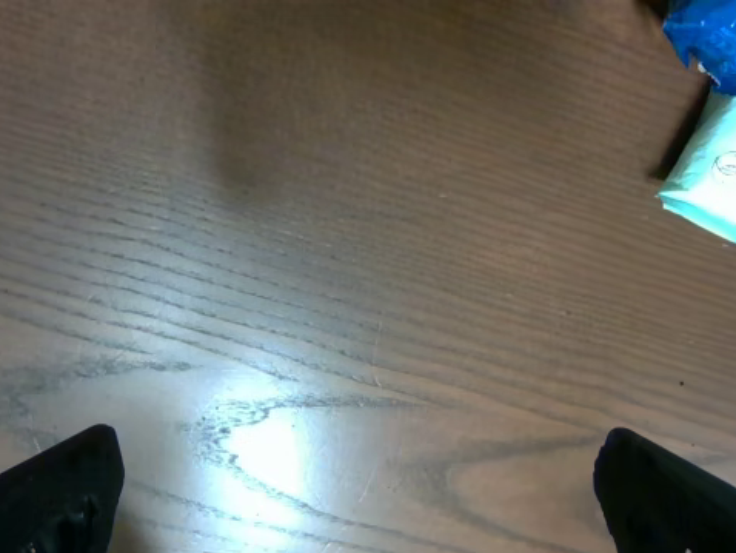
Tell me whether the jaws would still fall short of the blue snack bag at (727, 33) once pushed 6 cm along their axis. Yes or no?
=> Yes
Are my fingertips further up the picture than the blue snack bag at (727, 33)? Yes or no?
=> No
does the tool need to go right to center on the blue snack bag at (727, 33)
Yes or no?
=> Yes
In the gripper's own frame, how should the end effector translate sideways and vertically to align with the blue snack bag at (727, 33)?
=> Right 13.2 cm, up 7.3 cm
